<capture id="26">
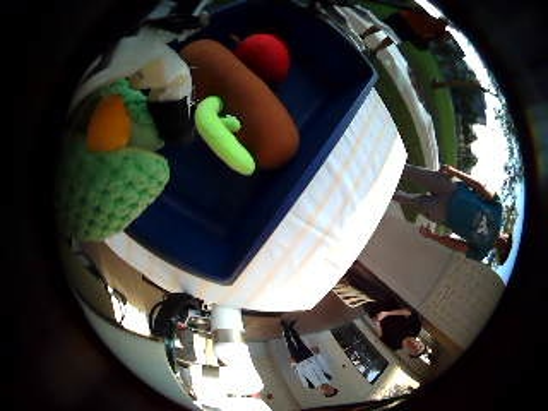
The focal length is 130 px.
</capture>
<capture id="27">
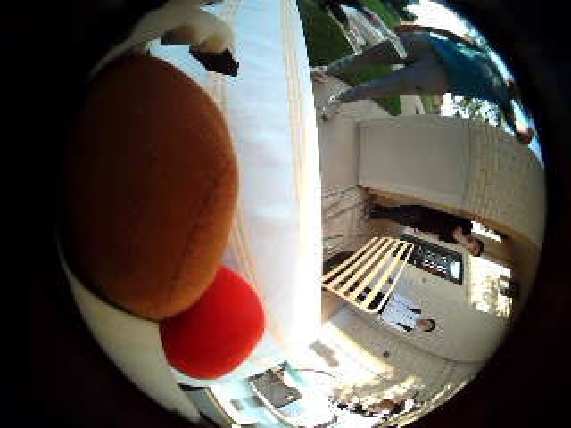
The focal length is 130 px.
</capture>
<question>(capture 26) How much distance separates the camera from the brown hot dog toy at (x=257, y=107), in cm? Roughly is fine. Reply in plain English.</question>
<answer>Its depth is about 11 cm.</answer>
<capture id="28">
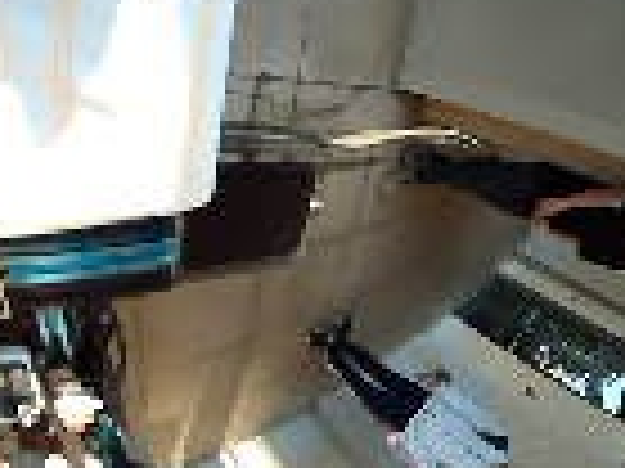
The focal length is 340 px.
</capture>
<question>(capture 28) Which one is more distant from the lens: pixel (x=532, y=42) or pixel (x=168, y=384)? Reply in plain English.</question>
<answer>Pixel (x=168, y=384) sits farther back.</answer>
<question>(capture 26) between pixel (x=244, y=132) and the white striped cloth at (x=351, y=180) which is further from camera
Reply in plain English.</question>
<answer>The white striped cloth at (x=351, y=180), I'd say.</answer>
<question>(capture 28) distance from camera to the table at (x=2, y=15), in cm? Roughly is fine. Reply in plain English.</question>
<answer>Roughly 15 cm.</answer>
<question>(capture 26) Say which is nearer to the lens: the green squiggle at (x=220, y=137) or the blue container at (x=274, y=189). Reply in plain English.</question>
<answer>The green squiggle, it seems.</answer>
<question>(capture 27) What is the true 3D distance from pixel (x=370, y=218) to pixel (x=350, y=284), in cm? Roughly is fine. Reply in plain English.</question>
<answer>Approximately 186 cm.</answer>
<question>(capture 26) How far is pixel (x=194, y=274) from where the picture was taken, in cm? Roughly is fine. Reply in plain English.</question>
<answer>Roughly 11 cm.</answer>
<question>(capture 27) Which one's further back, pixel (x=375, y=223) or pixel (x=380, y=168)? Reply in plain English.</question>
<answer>Pixel (x=375, y=223), it's more distant.</answer>
